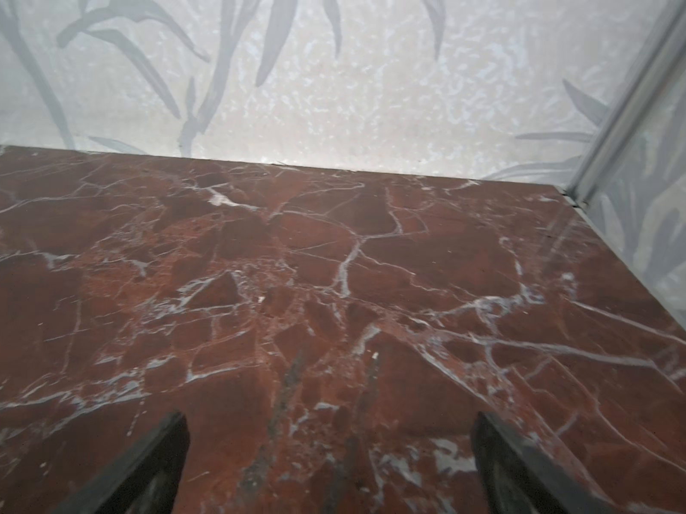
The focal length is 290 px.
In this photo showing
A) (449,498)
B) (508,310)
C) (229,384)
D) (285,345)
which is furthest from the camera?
(508,310)

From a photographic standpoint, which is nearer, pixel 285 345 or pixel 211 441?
pixel 211 441

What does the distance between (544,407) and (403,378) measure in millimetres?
89

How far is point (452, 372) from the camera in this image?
205 mm

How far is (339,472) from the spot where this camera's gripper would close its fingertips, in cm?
8.7

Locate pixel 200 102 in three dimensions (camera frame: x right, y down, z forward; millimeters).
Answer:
(-209, -213, 414)

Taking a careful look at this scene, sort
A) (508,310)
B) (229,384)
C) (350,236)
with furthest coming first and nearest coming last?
(350,236) → (508,310) → (229,384)

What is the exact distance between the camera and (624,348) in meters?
0.231

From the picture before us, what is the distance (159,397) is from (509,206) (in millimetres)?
398

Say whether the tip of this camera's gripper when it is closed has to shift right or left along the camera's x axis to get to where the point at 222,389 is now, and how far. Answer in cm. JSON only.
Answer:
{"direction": "left", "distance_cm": 7.2}

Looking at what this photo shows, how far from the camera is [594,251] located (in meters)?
0.313

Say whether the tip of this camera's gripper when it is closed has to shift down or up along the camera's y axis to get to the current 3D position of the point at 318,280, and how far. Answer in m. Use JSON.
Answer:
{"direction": "up", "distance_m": 0.031}

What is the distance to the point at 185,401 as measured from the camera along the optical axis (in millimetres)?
177

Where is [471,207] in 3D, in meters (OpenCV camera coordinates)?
(0.154, -0.056, 0.362)

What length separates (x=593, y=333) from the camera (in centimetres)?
23.8

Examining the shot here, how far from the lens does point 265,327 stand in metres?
0.221

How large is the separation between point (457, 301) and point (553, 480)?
0.631ft

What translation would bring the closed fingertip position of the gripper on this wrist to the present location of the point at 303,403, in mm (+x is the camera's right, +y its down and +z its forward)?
(-19, 36, 89)

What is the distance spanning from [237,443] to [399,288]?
0.538 feet

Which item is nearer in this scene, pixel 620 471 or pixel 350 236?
pixel 620 471

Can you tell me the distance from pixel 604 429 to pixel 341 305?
0.595 feet

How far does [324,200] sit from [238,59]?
0.219 meters

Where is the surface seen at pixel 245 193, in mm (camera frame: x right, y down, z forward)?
(-123, -75, 358)

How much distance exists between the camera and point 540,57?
368mm

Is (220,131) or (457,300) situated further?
(220,131)

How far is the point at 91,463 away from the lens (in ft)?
0.492

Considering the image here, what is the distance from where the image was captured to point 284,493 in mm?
149
